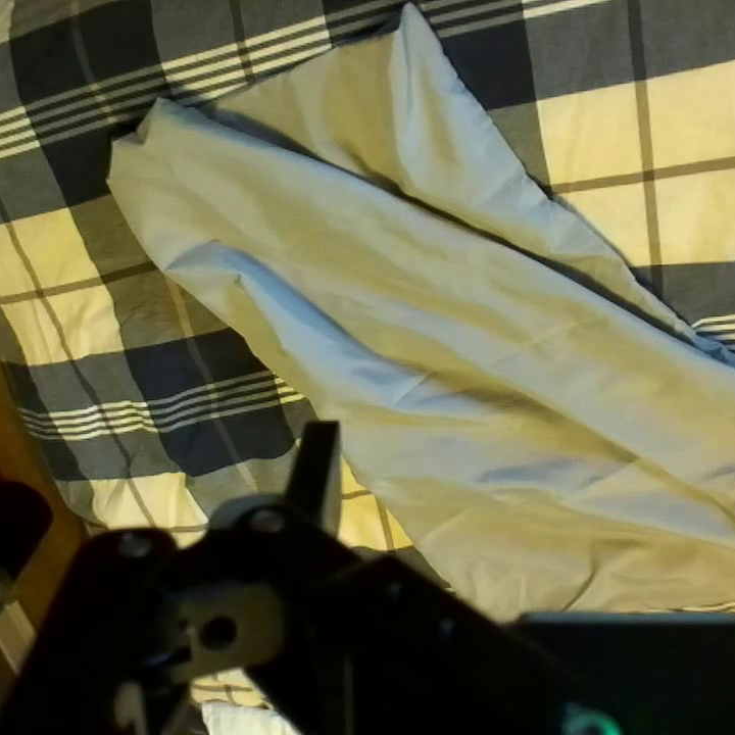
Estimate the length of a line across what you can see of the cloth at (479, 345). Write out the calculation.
True size: about 69.0 cm
Edges: (235, 94), (728, 602)
Size in pixels = sqrt((728 - 235)^2 + (602 - 94)^2) = 708 px
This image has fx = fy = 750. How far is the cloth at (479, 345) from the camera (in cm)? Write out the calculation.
Depth = focal length * true size / size in pixels = 750 * 69.0 / 708 = 73.1 cm
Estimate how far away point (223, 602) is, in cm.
11.3
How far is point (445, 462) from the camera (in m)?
0.743
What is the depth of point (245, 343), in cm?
77.8
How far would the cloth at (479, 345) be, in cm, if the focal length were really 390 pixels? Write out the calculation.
Depth = focal length * true size / size in pixels = 390 * 69.0 / 708 = 38.0 cm
